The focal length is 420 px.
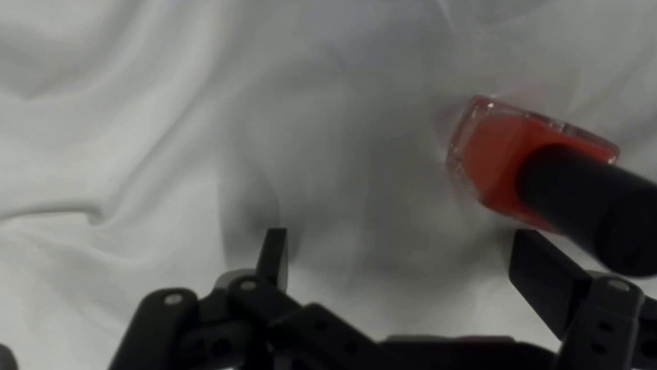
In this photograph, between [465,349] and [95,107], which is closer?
[465,349]

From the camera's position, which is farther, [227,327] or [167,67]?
[167,67]

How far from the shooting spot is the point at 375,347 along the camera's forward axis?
85mm

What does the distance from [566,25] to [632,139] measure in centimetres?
4.6

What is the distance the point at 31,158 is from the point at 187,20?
0.264 ft

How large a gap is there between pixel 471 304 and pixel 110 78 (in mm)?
159

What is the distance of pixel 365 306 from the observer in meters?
0.171

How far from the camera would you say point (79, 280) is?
0.565ft

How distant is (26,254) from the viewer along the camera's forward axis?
169 mm

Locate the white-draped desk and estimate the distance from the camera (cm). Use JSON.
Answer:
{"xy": [124, 137], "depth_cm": 15.2}

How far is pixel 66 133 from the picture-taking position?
5.99 inches

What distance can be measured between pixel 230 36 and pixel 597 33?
0.117 m

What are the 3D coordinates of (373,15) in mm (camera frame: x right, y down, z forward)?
(14, -54, 135)

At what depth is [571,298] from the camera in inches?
4.97

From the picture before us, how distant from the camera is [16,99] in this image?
0.488 feet

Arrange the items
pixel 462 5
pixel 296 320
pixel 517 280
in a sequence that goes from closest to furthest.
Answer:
pixel 296 320
pixel 462 5
pixel 517 280

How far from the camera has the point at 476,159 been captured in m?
0.125

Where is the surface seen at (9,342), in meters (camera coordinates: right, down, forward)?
(-0.142, 0.070, 0.185)
